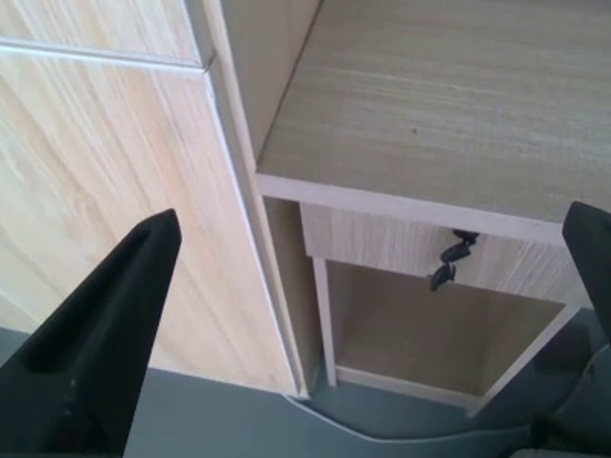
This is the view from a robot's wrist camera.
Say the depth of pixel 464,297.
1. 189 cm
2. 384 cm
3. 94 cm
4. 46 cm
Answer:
3
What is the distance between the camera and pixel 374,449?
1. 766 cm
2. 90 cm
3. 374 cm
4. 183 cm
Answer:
2
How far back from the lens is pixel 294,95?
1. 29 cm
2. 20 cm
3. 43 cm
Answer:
3
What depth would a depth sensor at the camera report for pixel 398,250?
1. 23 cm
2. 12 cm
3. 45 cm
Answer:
3
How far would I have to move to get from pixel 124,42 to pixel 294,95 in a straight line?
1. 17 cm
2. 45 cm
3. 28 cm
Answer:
1
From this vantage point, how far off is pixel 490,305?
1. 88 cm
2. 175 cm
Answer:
1
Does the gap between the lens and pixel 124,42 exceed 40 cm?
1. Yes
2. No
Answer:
2
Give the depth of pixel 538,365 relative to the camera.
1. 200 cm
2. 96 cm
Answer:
2
